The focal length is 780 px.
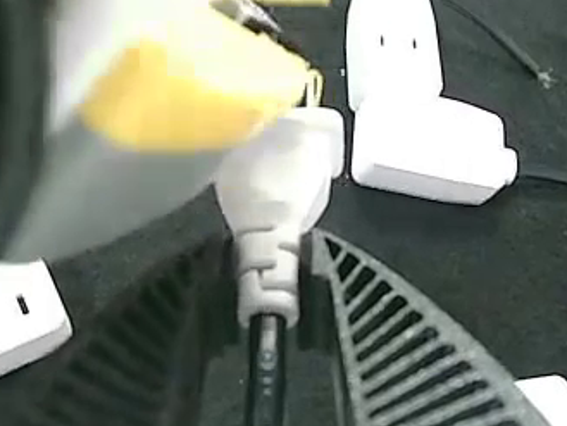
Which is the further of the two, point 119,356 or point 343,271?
point 343,271

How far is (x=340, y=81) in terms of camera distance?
28.3cm

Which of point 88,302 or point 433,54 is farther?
point 433,54

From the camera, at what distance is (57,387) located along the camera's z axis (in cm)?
9.5

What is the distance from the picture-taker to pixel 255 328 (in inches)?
4.95

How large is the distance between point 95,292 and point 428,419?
0.16 m

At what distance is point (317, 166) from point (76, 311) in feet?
0.41

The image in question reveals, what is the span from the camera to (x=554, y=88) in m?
0.30

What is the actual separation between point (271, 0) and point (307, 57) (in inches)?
1.03

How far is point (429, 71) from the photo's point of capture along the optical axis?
26.6 cm

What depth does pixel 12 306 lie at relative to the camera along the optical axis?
0.21 m

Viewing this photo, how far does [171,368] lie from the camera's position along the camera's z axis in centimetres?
10.1

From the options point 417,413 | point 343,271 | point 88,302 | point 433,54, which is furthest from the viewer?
point 433,54

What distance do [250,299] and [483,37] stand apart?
0.21 meters

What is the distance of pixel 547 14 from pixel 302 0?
105 millimetres

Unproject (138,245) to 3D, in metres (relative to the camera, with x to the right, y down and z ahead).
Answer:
(-0.044, 0.010, 0.245)

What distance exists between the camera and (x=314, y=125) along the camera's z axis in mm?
131

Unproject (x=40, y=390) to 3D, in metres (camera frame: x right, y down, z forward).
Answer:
(-0.028, 0.020, 0.094)

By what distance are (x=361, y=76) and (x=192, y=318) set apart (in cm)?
17.4

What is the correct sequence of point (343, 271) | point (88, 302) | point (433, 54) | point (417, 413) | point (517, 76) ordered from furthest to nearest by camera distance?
point (517, 76)
point (433, 54)
point (88, 302)
point (343, 271)
point (417, 413)

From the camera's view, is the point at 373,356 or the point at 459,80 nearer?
the point at 373,356

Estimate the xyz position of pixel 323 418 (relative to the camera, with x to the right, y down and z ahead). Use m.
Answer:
(0.011, 0.058, 0.229)

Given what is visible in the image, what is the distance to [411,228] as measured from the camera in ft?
0.86
